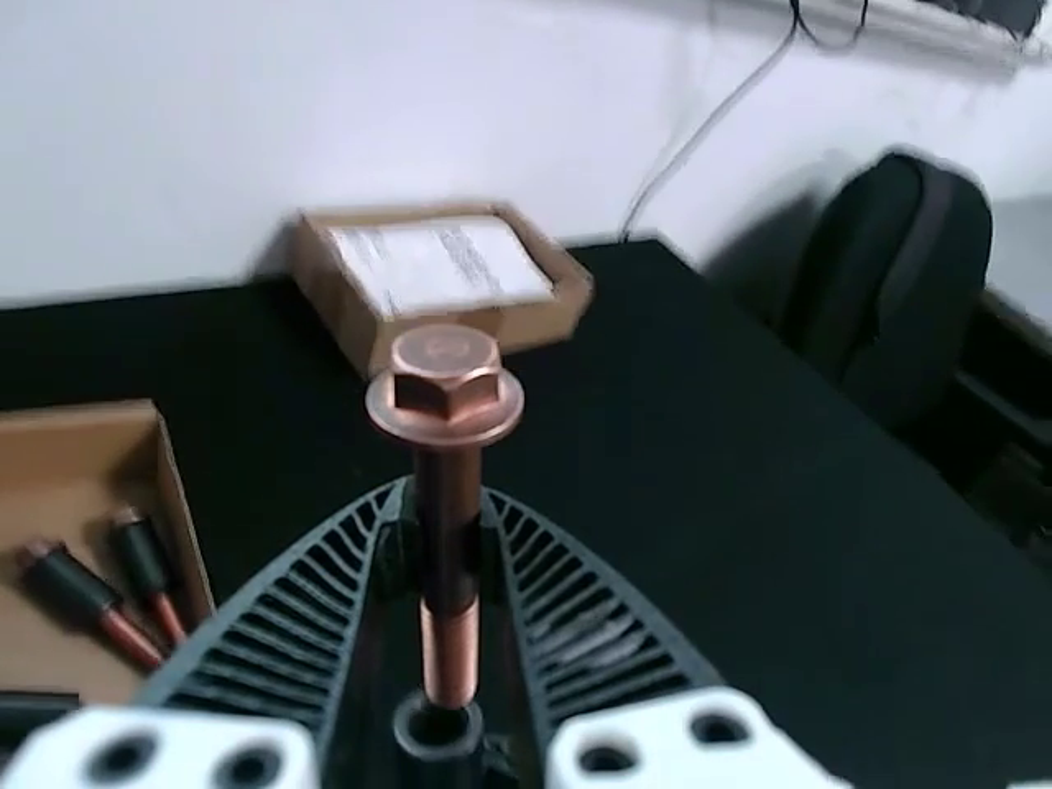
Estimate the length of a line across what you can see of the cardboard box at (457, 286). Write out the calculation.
Real size ≈ 20.9 cm
Edge pixels: (306, 296), (590, 278)
Size in pixels = sqrt((590 - 306)^2 + (296 - 278)^2) = 285 px
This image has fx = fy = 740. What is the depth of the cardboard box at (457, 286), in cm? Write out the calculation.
Distance from the camera = focal length * real size / size in pixels = 740 * 20.9 / 285 = 54.3 cm
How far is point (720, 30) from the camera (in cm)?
62.2
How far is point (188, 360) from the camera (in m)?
0.44
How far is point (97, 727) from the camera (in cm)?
7.1
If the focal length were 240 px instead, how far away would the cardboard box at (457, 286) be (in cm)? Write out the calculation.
Distance from the camera = focal length * real size / size in pixels = 240 * 20.9 / 285 = 17.6 cm
